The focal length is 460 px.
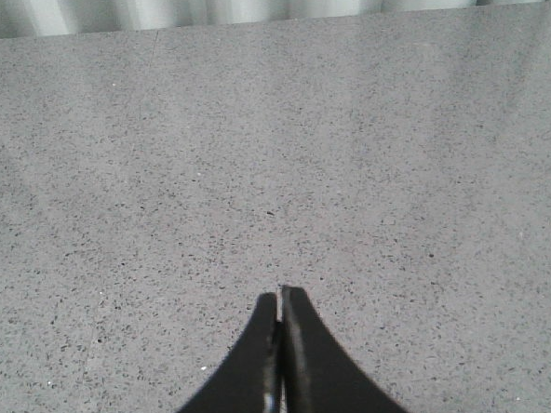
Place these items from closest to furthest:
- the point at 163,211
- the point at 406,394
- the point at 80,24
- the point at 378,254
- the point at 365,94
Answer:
the point at 406,394 → the point at 378,254 → the point at 163,211 → the point at 365,94 → the point at 80,24

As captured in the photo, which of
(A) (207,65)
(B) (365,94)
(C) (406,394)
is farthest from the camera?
(A) (207,65)

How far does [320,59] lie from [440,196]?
0.821ft

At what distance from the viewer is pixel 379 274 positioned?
1.076ft

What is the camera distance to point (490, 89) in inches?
19.44

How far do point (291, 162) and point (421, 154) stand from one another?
11.8 centimetres

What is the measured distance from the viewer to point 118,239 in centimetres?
35.6

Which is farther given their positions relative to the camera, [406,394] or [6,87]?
[6,87]

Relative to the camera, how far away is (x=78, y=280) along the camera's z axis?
0.33m

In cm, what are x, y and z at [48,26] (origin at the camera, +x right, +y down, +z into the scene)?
(-29.4, -23.4, 59.6)

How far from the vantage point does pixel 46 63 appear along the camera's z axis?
0.56 meters

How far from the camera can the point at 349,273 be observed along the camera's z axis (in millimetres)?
329

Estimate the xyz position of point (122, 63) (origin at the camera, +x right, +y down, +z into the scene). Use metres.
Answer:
(-0.184, -0.172, 0.552)

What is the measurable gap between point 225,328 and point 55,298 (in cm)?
12.2

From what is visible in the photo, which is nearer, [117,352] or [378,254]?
[117,352]

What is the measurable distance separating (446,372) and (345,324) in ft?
0.21

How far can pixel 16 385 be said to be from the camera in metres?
0.28

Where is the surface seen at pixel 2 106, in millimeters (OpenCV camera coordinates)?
(-292, -107, 492)

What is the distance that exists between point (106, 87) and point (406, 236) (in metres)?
0.37

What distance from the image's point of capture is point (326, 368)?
0.08 m

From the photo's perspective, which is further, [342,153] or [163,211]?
[342,153]

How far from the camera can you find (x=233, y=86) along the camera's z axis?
0.51m

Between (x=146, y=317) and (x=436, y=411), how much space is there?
18.7cm
